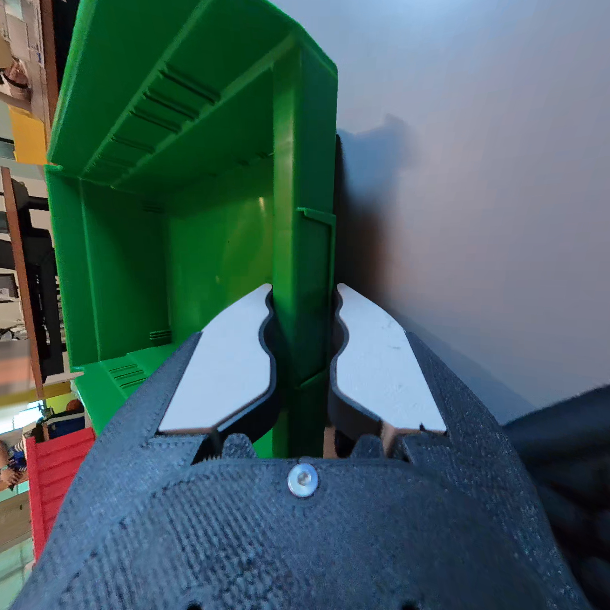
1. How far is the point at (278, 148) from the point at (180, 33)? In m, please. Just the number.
0.05
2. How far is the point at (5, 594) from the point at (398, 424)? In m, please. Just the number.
6.31
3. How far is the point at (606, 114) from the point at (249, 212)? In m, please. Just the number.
0.18
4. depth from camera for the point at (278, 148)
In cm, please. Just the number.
10
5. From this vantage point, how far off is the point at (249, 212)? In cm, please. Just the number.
19
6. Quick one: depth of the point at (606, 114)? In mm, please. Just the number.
79
